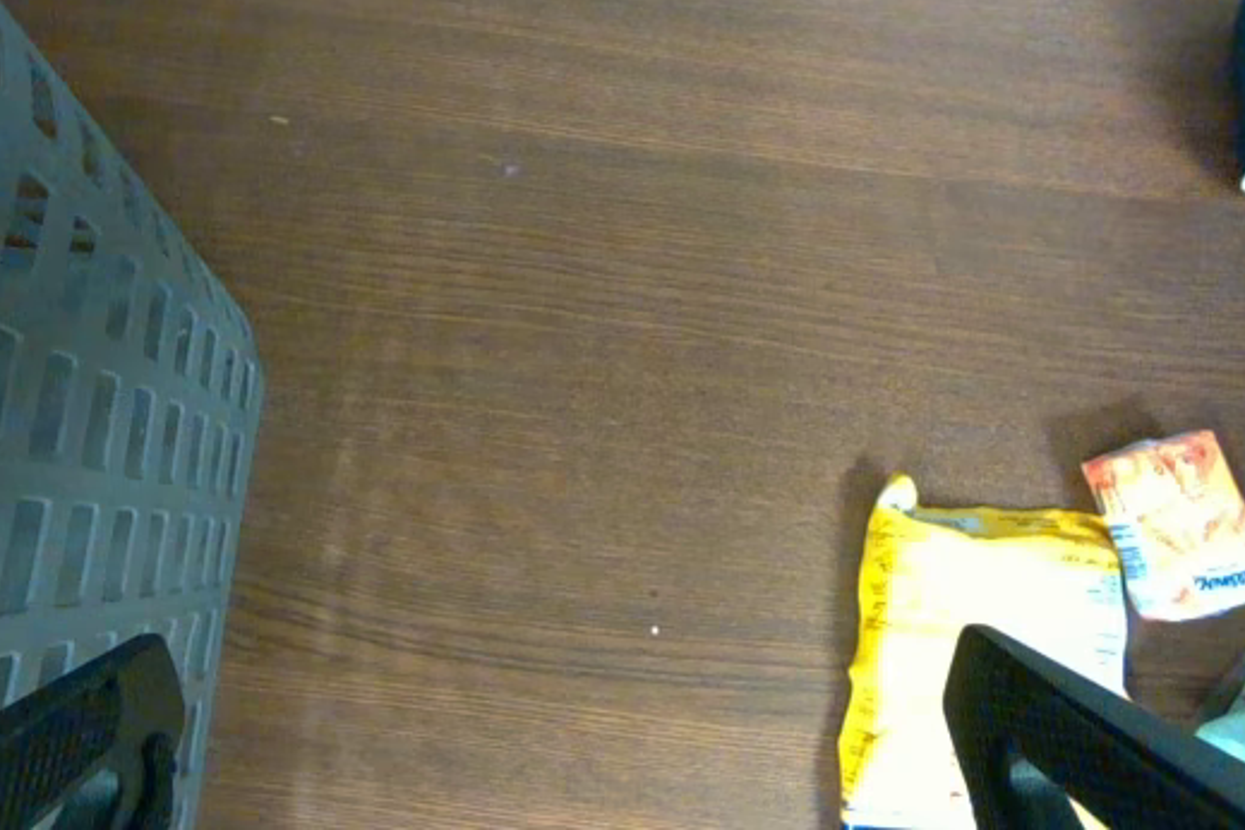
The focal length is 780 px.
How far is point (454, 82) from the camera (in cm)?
41.9
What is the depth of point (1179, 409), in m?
0.383
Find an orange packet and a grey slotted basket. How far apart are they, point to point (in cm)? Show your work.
Orange packet: pixel (1198, 564), depth ~ 34.0 cm
Grey slotted basket: pixel (29, 394), depth ~ 18.9 cm
Gap in the image plane ~ 41.6 cm
Depth gap = 34.0 - 18.9 = 15.1 cm
Straight-line distance = sqrt(gap in the image plane**2 + depth gap**2) = sqrt(41.6**2 + 15.1**2) = 44.3 cm
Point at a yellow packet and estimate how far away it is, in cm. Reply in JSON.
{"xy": [1011, 569], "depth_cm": 34.4}
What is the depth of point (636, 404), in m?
0.384
